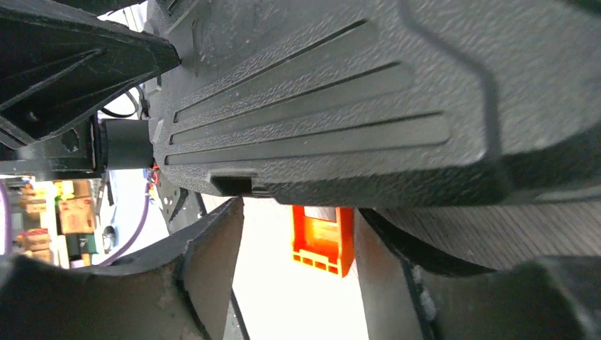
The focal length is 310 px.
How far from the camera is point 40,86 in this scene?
0.429 feet

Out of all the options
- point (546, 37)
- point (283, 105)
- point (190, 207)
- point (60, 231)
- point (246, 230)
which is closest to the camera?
point (546, 37)

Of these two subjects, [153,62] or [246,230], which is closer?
[153,62]

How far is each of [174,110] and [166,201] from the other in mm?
226

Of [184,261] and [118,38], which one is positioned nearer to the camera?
[184,261]

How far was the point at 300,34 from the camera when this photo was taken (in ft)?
0.287

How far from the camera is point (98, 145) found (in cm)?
33.5

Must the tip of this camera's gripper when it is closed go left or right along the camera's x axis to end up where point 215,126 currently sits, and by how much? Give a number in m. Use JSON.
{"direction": "left", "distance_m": 0.035}

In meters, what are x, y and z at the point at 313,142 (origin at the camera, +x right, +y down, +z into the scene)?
(0.003, -0.008, 0.087)

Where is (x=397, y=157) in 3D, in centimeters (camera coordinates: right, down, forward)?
(2.1, -0.3, 6.7)

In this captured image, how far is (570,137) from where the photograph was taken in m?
0.047

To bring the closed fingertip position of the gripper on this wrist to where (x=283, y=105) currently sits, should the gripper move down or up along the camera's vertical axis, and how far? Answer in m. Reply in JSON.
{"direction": "up", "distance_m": 0.037}

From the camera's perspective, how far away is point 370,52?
0.069m

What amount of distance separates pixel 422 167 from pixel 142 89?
1.487 ft

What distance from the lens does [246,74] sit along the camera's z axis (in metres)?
0.112

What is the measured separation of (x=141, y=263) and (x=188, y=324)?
19 millimetres

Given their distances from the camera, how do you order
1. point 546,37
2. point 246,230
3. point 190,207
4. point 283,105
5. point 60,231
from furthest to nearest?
point 60,231, point 190,207, point 246,230, point 283,105, point 546,37

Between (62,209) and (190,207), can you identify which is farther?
(62,209)

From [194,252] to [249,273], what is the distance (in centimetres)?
18.1

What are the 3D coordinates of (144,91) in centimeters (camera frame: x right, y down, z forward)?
(-22.1, -11.1, 42.6)

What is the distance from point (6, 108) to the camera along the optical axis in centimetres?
12.7

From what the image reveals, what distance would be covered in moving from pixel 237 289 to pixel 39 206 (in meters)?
4.160

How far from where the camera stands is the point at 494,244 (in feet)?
0.367

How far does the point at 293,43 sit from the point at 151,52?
98 mm

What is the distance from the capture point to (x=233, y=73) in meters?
0.120

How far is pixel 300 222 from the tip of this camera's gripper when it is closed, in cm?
0.9

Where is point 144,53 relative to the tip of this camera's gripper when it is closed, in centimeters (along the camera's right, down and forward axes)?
(-7.5, -7.5, 0.1)
